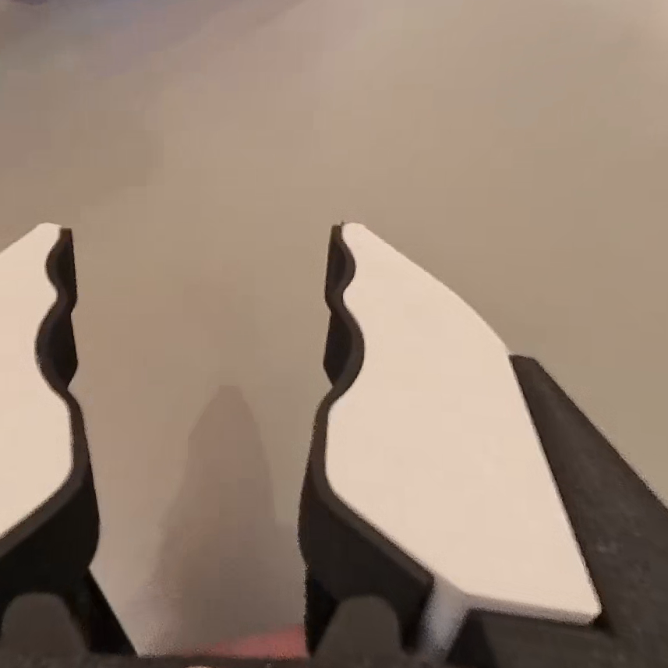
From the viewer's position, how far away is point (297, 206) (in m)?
0.238

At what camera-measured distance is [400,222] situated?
23.6cm

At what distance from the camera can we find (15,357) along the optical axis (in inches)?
3.24

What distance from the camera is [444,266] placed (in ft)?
0.742

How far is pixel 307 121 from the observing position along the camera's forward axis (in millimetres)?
264

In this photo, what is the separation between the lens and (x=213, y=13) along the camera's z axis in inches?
12.06

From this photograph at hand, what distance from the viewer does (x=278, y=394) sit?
197 mm

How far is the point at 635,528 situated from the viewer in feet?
0.256
